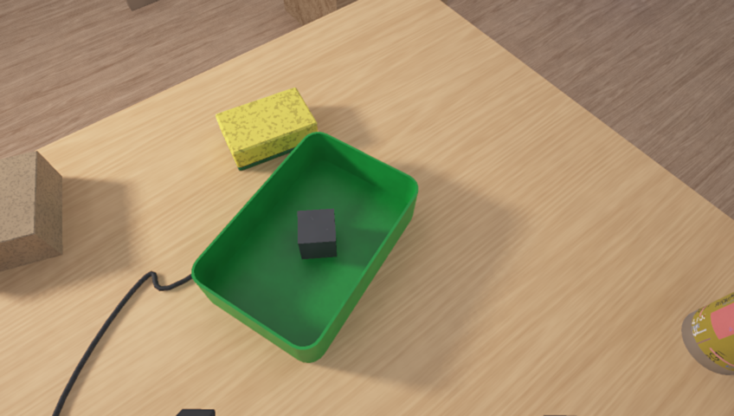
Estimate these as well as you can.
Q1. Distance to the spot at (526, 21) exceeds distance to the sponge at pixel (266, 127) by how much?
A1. 149.0cm.

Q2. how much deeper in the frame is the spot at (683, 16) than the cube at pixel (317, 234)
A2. 159.7cm.

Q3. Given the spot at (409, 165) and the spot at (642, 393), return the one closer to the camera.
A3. The spot at (642, 393).

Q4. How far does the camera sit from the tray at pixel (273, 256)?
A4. 43.5cm.

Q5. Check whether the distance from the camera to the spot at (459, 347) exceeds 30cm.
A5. Yes.

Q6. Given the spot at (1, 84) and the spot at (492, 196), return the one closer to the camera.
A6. The spot at (492, 196).

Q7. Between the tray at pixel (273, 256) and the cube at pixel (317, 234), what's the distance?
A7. 5.6cm.

